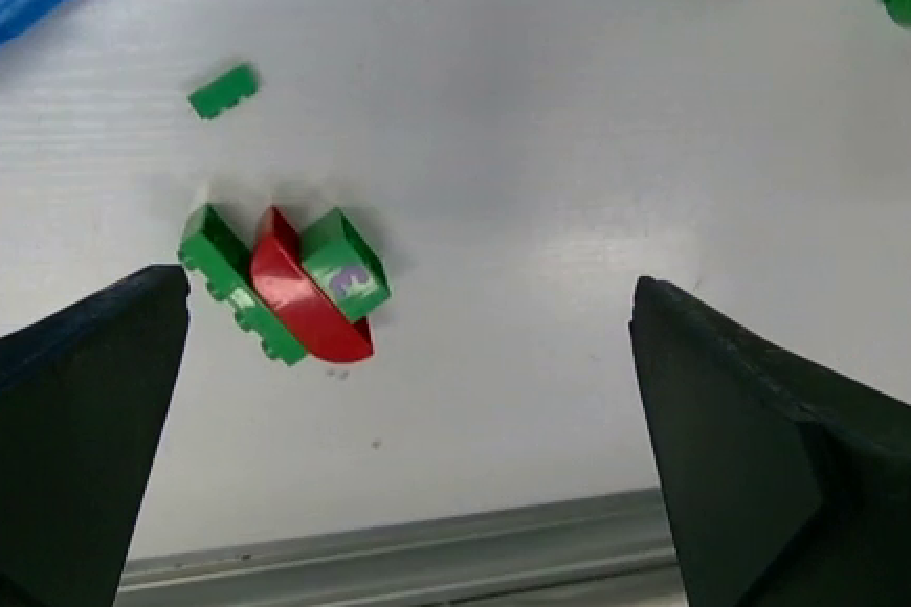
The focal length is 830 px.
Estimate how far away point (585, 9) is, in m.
0.318
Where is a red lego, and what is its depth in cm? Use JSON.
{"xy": [342, 342], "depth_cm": 31.2}
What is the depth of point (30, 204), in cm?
30.6
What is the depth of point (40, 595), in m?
0.097
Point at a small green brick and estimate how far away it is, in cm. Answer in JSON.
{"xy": [338, 258], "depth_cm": 30.1}
